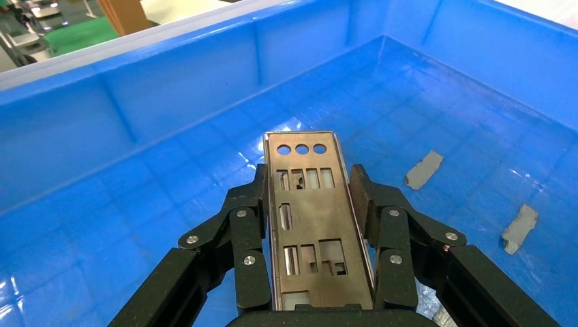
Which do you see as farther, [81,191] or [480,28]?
[480,28]

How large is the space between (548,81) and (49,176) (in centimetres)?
41.8

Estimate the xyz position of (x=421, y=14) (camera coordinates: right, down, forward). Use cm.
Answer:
(14.6, -16.9, 32.5)

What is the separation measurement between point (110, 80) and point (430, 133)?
252 millimetres

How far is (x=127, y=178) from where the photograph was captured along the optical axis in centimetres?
22.1

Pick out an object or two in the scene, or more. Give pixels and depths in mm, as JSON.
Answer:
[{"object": "tray floor", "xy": [171, 205], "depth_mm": 207}]

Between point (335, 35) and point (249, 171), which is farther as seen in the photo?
point (335, 35)

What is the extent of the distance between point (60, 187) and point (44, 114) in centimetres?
5.9

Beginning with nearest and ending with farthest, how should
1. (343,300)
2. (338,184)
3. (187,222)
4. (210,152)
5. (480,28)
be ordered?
(343,300) < (338,184) < (187,222) < (210,152) < (480,28)

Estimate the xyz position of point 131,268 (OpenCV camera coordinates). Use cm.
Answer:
(-9.5, 6.2, 17.8)

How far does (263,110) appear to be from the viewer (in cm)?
27.3

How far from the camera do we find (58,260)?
18.0 cm

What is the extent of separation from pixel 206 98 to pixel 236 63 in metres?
0.039

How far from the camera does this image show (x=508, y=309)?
0.077 metres

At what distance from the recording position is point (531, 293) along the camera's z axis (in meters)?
0.174

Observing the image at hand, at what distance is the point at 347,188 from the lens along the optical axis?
165 mm

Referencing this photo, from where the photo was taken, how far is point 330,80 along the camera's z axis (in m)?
0.305

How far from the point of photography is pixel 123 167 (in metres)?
0.227
